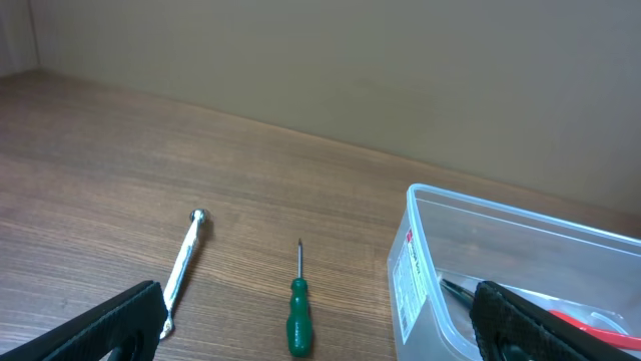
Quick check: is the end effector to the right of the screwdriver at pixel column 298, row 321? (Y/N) Y
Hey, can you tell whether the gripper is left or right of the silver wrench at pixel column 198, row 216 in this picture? right
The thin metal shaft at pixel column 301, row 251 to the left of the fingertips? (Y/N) Y
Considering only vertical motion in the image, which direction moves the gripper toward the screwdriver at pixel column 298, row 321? down
